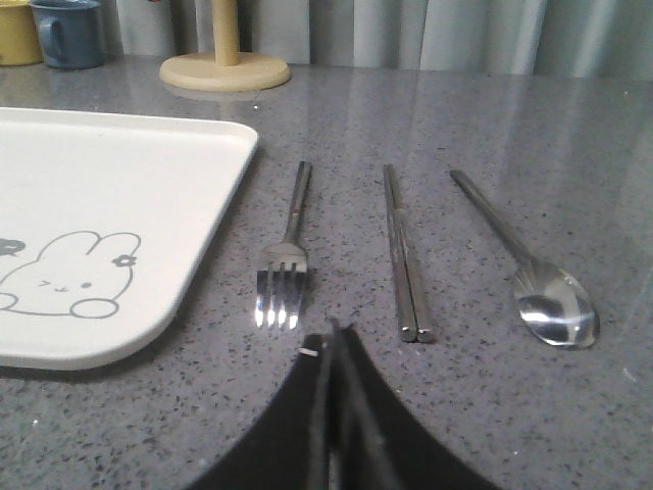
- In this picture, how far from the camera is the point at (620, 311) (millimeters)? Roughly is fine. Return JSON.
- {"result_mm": 239}
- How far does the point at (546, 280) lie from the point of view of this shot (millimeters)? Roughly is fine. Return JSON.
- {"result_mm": 254}
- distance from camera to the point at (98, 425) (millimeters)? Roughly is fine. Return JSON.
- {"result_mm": 174}
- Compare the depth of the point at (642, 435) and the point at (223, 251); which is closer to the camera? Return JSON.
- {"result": "point at (642, 435)"}
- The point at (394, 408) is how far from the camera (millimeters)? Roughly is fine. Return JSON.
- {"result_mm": 81}
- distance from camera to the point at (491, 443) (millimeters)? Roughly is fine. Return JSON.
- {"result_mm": 174}
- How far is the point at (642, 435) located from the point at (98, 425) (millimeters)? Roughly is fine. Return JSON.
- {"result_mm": 190}
